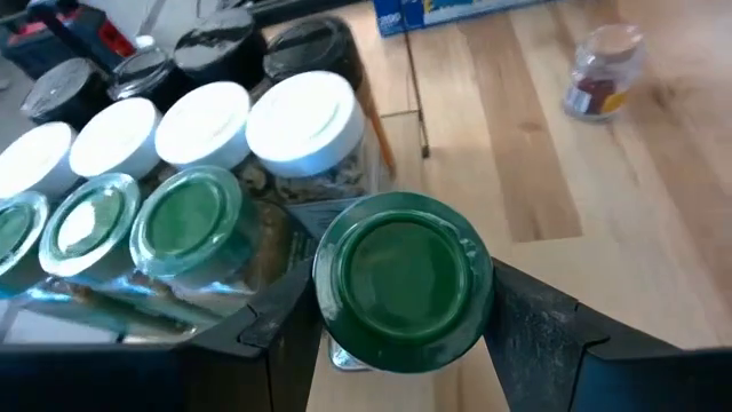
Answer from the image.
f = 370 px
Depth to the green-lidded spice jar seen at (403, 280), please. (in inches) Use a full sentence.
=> The z-distance from the camera to the green-lidded spice jar seen at (403, 280) is 3.3 in.
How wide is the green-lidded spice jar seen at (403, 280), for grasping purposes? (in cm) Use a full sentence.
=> The green-lidded spice jar seen at (403, 280) has a width of 4.2 cm.
